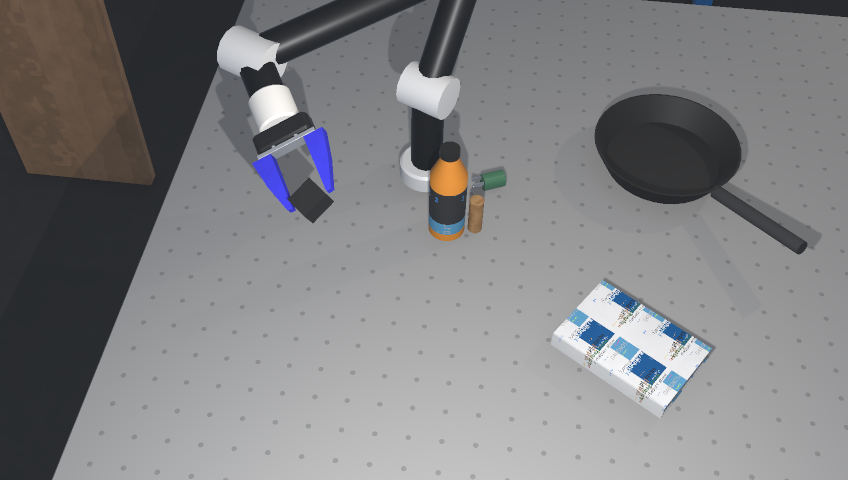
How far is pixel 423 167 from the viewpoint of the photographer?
1.507m

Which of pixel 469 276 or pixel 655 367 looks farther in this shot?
pixel 469 276

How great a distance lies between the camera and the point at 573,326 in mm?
1329

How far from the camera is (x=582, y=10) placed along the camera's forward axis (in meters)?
1.846

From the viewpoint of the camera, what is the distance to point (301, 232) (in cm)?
147.1

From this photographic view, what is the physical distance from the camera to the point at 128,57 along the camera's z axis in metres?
3.118

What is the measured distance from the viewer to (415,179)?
1.507 meters

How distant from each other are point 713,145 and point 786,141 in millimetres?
135

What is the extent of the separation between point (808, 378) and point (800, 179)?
1.292ft

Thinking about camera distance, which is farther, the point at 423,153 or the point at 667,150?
the point at 667,150

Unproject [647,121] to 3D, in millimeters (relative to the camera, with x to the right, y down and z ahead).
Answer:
(389, -206, 1636)

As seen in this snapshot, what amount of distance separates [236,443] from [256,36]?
554 mm

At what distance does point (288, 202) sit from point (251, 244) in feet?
0.794

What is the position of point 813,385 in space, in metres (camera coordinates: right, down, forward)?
(0.542, 0.202, 1.306)

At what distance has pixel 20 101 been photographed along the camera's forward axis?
2.543 meters

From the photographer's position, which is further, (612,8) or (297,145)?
(612,8)

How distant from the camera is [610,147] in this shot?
1.596m
